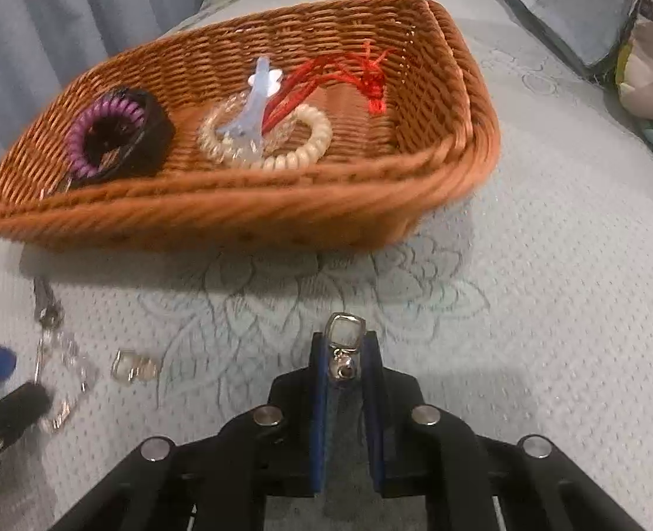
Operator: As seen in the photo, which lies farther from the camera: pixel column 496, row 240 or pixel column 491, row 24?
1. pixel column 491, row 24 2. pixel column 496, row 240
Robot: 1
Operator: Which sits closer to the camera, pixel column 73, row 269 or pixel column 229, row 352, in this frame?
1. pixel column 73, row 269 2. pixel column 229, row 352
Robot: 2
Operator: What's the distance to pixel column 261, row 284 from the camera position?
1. 29 centimeters 2. 15 centimeters 3. 8 centimeters 4. 56 centimeters
Robot: 2
Operator: How distant is pixel column 496, row 240 from pixel column 486, row 105?
1. 4 centimeters 2. 7 centimeters
Robot: 2
Operator: From this vantage point, how far off is pixel column 486, row 105?
1. 21 centimeters 2. 14 centimeters 3. 10 centimeters 4. 6 centimeters
Robot: 3
Operator: Please report the distance between the lens and pixel column 57, row 279.
1. 18 centimeters 2. 68 centimeters 3. 43 centimeters 4. 28 centimeters
Robot: 1
Operator: Estimate the true distance between pixel column 229, row 352 and pixel column 73, row 269.
1. 26 centimeters 2. 13 centimeters 3. 52 centimeters
Robot: 2
